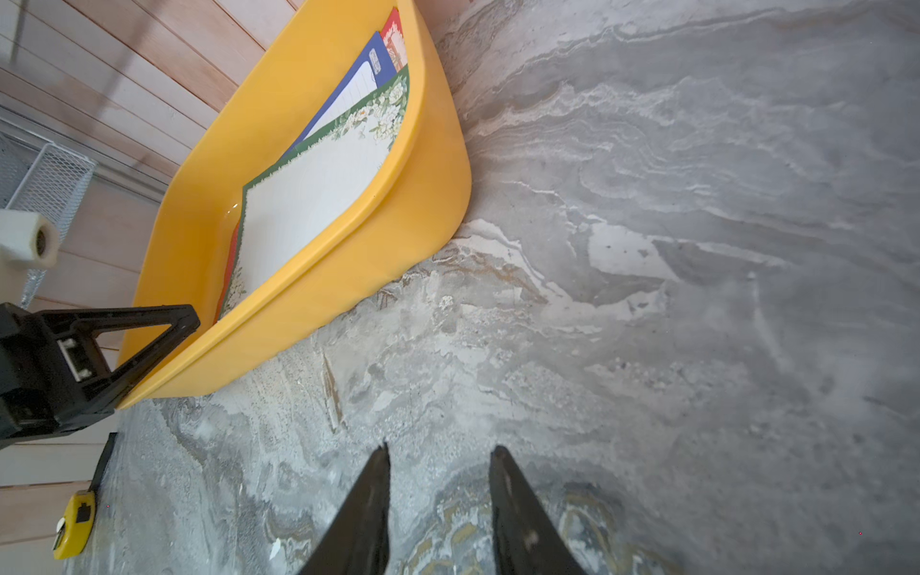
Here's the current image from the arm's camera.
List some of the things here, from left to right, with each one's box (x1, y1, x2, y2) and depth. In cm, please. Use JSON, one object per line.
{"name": "yellow tape measure", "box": [53, 433, 117, 559], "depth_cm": 38.9}
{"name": "blue book", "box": [284, 32, 397, 155], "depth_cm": 27.1}
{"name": "red book", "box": [380, 8, 408, 72], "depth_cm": 25.7}

